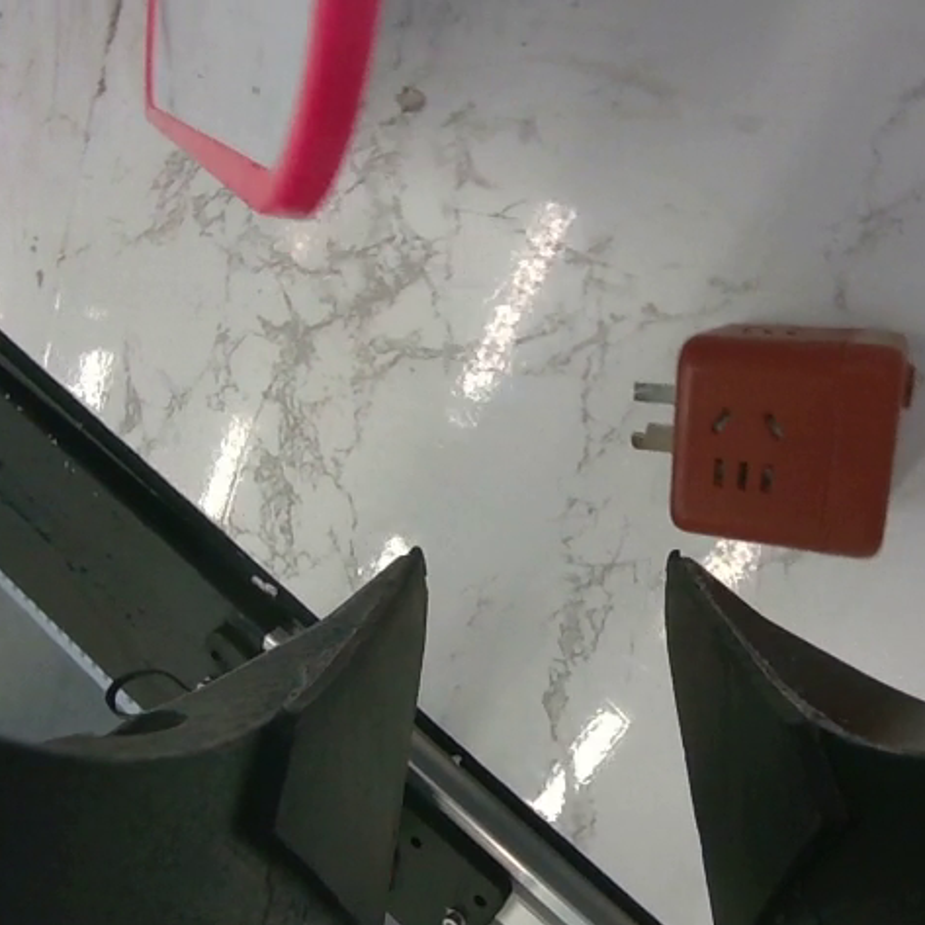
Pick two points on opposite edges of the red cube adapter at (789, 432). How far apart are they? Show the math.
Physical span ≈ 5.6 cm
Edges: (675, 417), (894, 447)
Apparent span = √((894 - 675)² + (447 - 417)²) = 221 px
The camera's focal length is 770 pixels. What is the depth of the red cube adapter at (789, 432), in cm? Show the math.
Depth = focal length · physical span / apparent span = 770 · 5.6 / 221 = 19.5 cm
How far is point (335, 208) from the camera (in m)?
0.310
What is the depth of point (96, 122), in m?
0.355
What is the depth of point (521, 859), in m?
0.352
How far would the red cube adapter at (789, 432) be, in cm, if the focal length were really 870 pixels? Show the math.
Depth = focal length · physical span / apparent span = 870 · 5.6 / 221 = 22.0 cm
